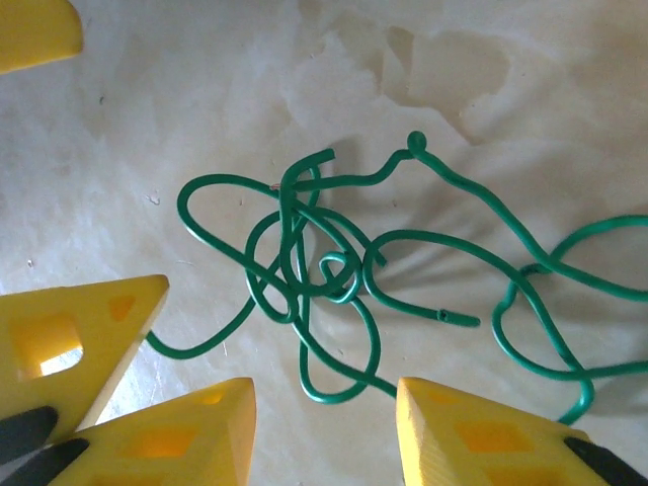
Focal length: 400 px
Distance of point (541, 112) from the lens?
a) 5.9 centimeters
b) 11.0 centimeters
b

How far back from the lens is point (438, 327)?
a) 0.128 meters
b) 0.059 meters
a

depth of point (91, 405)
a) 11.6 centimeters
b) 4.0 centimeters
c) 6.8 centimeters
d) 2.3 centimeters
c

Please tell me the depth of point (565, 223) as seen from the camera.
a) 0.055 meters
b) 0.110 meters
b

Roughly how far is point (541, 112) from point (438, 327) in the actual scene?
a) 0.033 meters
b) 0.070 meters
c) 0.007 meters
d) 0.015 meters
b

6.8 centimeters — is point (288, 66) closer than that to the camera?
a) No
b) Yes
a

